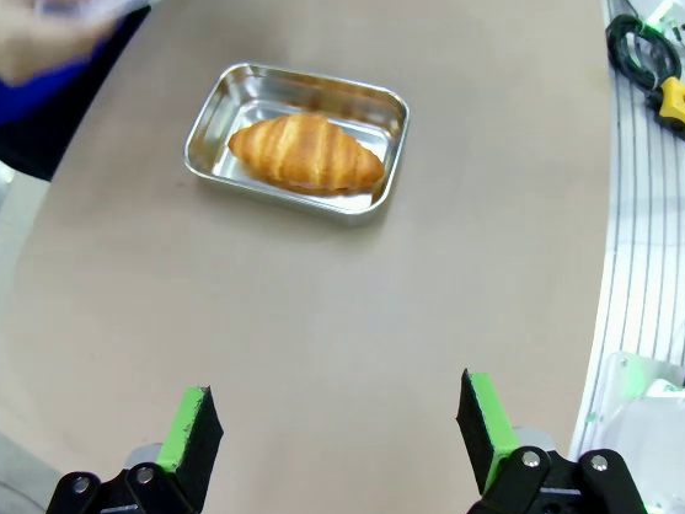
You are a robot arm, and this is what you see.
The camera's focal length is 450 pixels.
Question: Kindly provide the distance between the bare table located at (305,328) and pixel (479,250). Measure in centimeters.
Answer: approx. 17.4 cm

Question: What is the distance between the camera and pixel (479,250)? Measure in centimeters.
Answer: approx. 40.3 cm

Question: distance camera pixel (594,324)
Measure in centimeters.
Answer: approx. 38.2 cm

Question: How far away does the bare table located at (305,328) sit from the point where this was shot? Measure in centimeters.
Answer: approx. 38.5 cm

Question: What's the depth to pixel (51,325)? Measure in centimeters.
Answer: approx. 38.8 cm

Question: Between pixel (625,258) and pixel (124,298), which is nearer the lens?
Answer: pixel (124,298)

